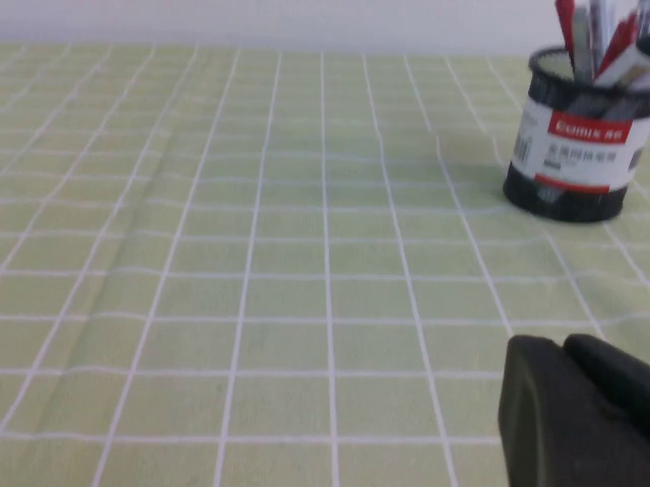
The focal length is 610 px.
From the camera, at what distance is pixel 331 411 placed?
283 mm

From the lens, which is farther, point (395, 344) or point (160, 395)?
point (395, 344)

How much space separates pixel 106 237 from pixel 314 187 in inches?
5.97

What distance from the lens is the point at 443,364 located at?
0.31 meters

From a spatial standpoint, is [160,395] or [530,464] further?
[160,395]

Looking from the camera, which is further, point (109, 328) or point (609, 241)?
point (609, 241)

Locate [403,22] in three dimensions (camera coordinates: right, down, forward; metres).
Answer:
(0.097, -0.262, 0.708)

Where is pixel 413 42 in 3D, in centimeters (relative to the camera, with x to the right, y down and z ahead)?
(11.1, -24.5, 72.1)

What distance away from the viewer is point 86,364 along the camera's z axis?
0.30m

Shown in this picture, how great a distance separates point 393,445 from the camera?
10.55 inches

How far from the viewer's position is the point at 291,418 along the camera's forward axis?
27.9cm

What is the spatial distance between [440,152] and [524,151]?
97mm

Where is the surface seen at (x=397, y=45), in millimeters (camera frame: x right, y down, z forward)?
(93, -242, 723)

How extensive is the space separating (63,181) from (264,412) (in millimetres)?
270

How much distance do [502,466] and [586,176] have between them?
0.723 ft

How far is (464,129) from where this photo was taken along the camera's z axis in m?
0.55

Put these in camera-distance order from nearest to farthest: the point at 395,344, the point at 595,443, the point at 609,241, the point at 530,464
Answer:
the point at 595,443, the point at 530,464, the point at 395,344, the point at 609,241

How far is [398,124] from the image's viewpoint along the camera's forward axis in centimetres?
55.8

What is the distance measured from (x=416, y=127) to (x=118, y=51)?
37.0 cm

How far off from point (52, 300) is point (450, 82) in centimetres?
46.6

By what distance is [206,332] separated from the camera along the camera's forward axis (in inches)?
12.79

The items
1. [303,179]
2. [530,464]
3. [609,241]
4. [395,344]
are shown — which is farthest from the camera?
[303,179]

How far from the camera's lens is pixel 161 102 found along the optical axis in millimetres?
583
